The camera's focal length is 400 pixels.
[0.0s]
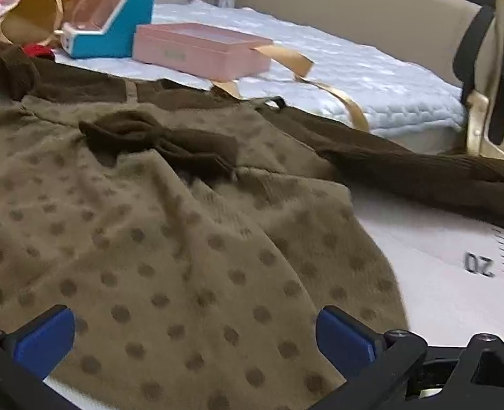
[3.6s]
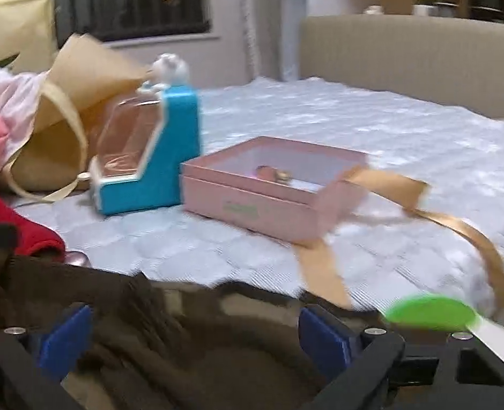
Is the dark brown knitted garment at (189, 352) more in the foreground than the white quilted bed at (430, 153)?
Yes

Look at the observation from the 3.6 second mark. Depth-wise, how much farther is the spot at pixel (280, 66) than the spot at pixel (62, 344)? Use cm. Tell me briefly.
By about 237.8 centimeters.

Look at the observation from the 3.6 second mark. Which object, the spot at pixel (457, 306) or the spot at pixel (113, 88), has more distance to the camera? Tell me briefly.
The spot at pixel (113, 88) is the more distant one.

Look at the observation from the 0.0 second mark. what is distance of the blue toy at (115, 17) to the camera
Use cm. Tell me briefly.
65.1 centimeters or so.

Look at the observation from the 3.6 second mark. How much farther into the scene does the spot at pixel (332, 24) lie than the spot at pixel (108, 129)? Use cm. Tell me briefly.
The spot at pixel (332, 24) sits 113.8 centimeters further back.

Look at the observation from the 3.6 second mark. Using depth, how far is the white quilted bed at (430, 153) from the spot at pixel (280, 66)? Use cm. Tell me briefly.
Roughly 186.2 centimeters in a straight line.

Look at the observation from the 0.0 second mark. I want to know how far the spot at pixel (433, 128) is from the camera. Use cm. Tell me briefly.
About 92.2 centimeters.

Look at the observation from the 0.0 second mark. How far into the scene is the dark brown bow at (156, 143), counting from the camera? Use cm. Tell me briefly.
33.8 centimeters, roughly.

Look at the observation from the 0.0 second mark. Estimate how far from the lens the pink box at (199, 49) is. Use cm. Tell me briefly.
I'd say 62.9 centimeters.

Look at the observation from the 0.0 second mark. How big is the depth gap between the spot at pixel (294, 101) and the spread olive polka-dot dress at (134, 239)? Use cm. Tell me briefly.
Estimated 38.7 centimeters.

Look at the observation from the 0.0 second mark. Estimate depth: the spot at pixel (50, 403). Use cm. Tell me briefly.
About 5.7 centimeters from the camera.

